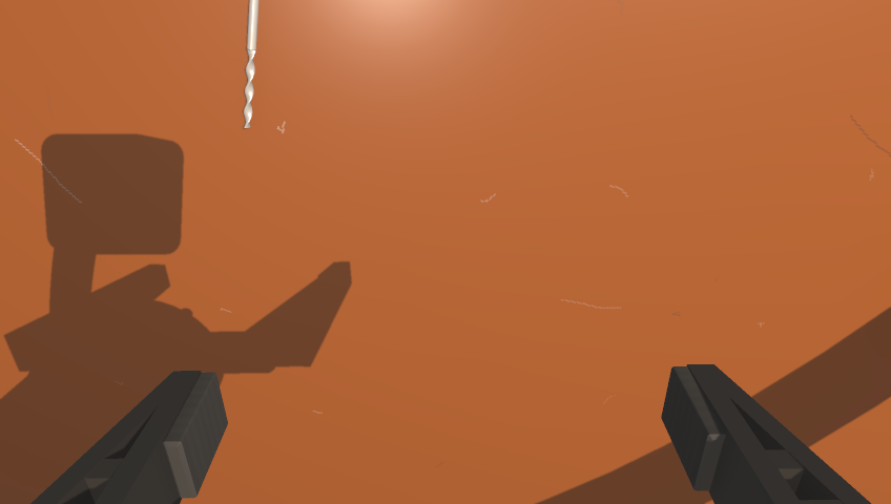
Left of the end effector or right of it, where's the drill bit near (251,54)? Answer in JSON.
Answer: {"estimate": "left"}
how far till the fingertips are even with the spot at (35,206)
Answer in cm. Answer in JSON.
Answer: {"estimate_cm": 15.7}
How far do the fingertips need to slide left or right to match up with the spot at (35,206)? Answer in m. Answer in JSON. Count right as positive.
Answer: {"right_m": -0.166}
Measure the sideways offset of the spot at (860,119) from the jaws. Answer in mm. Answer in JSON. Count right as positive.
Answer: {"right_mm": 165}
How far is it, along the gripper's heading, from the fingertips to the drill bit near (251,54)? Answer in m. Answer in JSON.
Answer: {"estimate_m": 0.156}
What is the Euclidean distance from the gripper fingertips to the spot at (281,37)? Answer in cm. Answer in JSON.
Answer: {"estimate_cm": 17.1}
